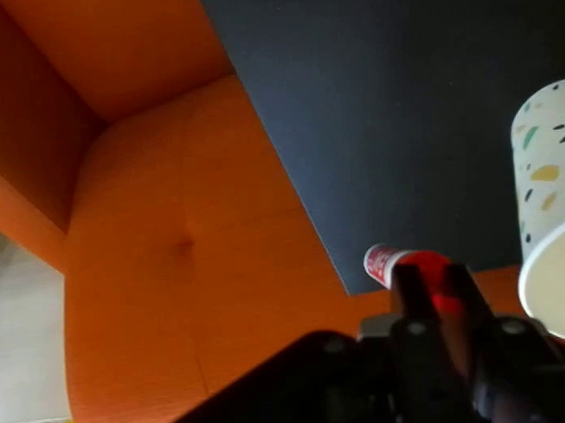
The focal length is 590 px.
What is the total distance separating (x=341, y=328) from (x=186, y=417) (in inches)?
18.84

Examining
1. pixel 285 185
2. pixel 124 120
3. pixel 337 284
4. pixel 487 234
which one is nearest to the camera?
pixel 487 234

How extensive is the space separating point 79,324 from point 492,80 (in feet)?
1.870

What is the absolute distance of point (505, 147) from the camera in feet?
1.040

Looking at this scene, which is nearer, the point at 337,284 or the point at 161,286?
the point at 337,284

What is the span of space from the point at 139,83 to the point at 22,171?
18.8 cm

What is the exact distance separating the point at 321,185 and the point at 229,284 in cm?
29.9

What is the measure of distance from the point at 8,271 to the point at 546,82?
3.067 feet

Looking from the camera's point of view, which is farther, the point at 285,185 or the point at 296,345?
the point at 285,185

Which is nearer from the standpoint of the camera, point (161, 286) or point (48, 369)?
point (161, 286)

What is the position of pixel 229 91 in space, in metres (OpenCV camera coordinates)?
(-0.063, -0.145, 0.731)

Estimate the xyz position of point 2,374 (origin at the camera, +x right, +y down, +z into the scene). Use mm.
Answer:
(-404, 238, 884)

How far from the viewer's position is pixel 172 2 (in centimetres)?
73.1

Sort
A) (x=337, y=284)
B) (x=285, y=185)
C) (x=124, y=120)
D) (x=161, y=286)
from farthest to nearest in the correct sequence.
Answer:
(x=124, y=120) > (x=161, y=286) > (x=285, y=185) > (x=337, y=284)

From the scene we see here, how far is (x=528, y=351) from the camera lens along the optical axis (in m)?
0.113

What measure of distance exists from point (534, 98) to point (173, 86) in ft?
1.957

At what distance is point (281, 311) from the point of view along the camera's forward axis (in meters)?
0.592

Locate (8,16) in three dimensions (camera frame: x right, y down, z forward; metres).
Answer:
(-0.334, -0.239, 0.762)

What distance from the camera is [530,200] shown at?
244mm

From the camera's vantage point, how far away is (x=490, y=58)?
0.284 metres

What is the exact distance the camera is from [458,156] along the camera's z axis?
325mm

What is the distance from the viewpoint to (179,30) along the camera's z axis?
2.479ft

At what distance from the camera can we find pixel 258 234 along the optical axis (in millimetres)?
621
